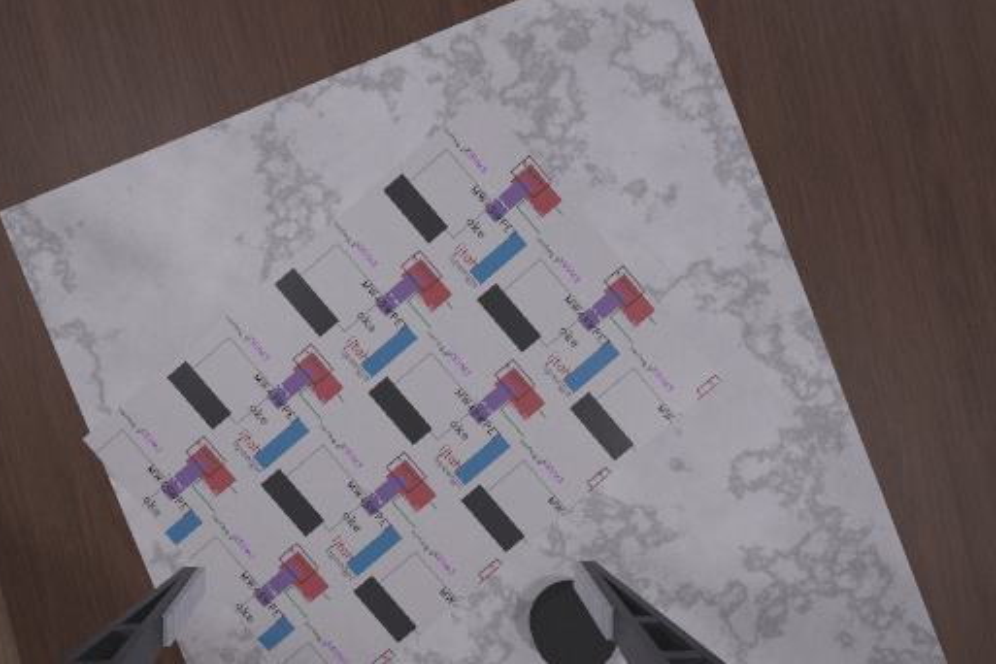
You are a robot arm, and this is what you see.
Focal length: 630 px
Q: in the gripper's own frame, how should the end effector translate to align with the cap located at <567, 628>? That's 0.095 m to the right and 0.119 m down.
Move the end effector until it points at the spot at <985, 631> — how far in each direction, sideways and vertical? That's 0.336 m to the right and 0.127 m down.
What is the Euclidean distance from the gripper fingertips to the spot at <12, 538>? My estimate: 0.323 m.
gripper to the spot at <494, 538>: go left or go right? Hmm, right.
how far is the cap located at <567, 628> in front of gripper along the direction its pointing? 0.205 m or so.
